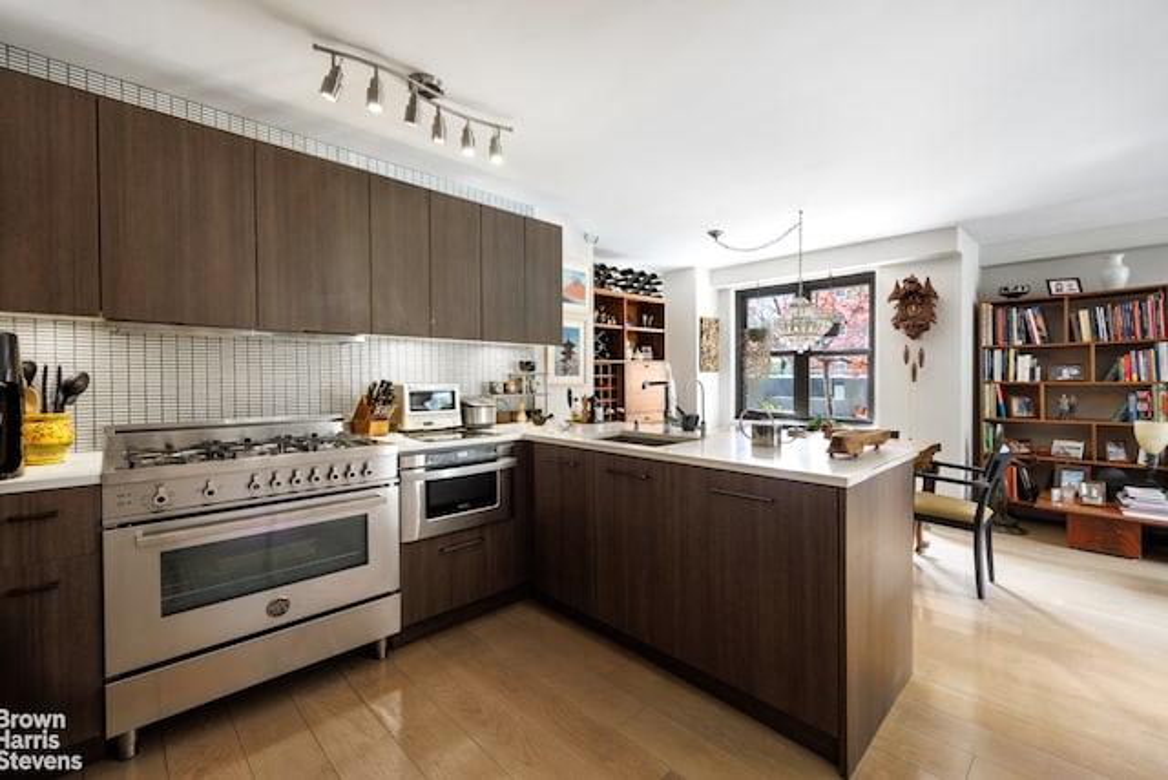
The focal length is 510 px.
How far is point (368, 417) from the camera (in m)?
2.631
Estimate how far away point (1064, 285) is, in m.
4.109
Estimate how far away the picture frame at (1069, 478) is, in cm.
396.7
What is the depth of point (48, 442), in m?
1.725
